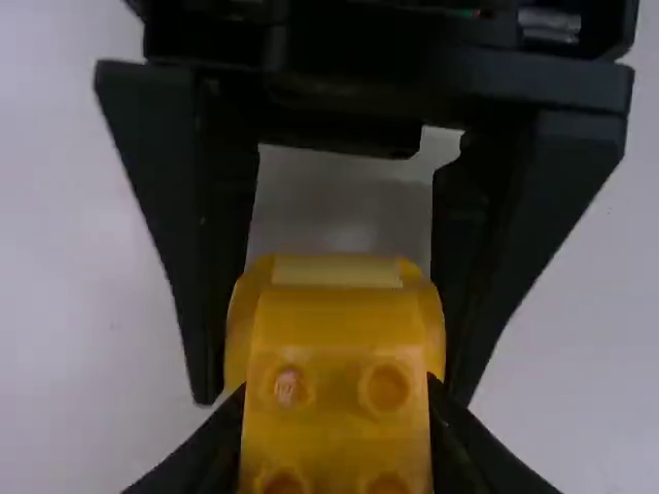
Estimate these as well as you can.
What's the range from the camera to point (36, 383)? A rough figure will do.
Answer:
I'd say 0.12 m.
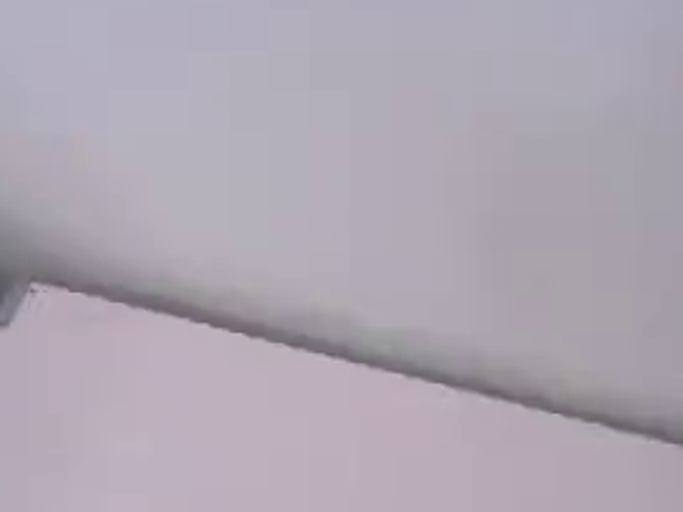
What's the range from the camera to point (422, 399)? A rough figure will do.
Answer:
I'd say 0.48 m.
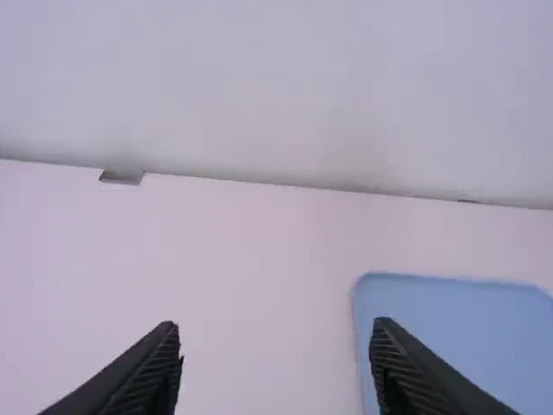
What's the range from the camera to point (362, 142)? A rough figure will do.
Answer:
I'd say 0.53 m.
